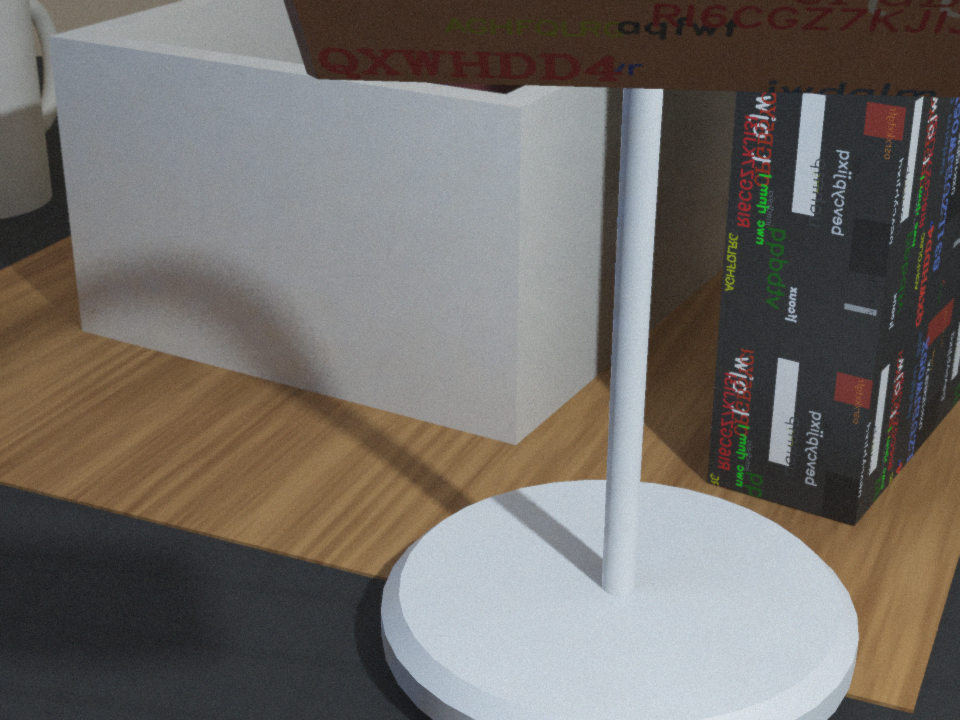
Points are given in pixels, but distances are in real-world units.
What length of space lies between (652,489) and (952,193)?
13.7 cm

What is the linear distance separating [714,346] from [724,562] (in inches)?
7.57

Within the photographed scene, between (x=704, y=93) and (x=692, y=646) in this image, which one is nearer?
(x=692, y=646)

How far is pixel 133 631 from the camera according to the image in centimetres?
43.0

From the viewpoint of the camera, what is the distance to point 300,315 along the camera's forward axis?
22.01 inches

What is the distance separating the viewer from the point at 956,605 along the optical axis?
0.444 metres

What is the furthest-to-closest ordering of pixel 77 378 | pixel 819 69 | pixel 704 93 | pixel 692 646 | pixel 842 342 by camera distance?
pixel 704 93
pixel 77 378
pixel 842 342
pixel 692 646
pixel 819 69

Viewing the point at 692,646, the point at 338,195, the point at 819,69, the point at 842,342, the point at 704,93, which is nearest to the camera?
the point at 819,69

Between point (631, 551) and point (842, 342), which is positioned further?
point (842, 342)

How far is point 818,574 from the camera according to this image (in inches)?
16.66

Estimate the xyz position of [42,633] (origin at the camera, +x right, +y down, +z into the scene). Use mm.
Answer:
(-123, 77, 429)

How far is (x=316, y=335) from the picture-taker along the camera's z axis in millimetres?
559

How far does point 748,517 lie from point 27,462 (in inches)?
9.56

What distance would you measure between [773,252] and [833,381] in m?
0.044

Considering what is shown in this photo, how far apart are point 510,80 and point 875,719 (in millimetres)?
260

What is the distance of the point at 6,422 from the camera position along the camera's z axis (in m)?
0.546

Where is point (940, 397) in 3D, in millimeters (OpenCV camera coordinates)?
(162, 13, 538)

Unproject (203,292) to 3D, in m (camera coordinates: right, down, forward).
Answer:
(-0.105, -0.026, 0.579)

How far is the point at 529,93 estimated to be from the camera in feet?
1.632

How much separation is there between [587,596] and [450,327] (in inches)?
5.60

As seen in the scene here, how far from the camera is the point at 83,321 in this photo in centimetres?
61.8

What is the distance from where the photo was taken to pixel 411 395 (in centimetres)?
54.7
